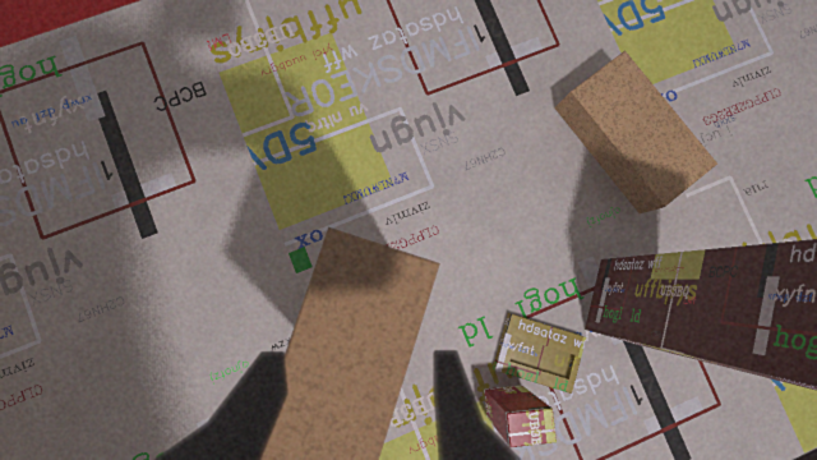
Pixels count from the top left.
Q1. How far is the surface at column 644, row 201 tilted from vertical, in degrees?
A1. 0 deg

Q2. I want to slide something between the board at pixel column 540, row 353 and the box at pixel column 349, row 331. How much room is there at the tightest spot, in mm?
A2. 94 millimetres

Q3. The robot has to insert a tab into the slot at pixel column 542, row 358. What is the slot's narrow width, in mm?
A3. 21 millimetres

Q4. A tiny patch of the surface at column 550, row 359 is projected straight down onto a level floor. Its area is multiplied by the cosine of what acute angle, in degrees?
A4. 0 deg

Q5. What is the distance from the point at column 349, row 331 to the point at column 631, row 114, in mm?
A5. 338 millimetres

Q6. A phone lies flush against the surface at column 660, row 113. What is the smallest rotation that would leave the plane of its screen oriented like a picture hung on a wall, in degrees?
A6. 90 deg

